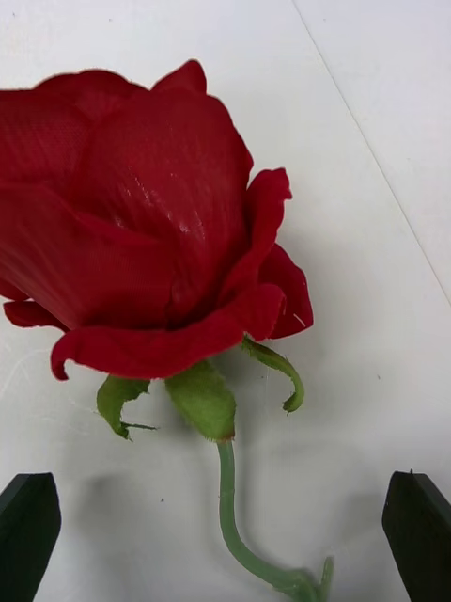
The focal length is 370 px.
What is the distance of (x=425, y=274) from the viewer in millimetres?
125

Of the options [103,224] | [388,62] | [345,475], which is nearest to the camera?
[103,224]

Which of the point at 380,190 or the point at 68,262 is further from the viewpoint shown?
the point at 380,190

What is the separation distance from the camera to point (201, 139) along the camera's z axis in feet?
0.247

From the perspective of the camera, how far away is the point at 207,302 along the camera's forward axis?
78 mm

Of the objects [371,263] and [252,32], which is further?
[252,32]

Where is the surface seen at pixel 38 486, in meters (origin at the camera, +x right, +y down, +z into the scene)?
(-0.047, 0.047, 0.093)

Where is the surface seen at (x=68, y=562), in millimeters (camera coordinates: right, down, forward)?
(-49, 82, 114)

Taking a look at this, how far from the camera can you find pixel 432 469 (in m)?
0.112

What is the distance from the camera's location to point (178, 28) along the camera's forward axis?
15.4cm

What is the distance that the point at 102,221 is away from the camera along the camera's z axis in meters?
0.070

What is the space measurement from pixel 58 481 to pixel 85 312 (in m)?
0.072

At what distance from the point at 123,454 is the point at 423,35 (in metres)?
0.193

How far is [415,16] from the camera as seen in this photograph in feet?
0.482

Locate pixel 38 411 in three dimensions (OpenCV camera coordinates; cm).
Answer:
(-6.3, 3.8, 12.5)

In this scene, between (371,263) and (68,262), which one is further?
(371,263)

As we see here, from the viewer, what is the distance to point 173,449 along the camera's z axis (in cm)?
11.9

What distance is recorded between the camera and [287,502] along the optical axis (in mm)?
113

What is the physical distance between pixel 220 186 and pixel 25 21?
156mm

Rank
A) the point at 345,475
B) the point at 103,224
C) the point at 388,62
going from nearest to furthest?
the point at 103,224 < the point at 345,475 < the point at 388,62

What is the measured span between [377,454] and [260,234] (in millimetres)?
82

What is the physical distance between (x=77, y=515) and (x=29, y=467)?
2.2 centimetres
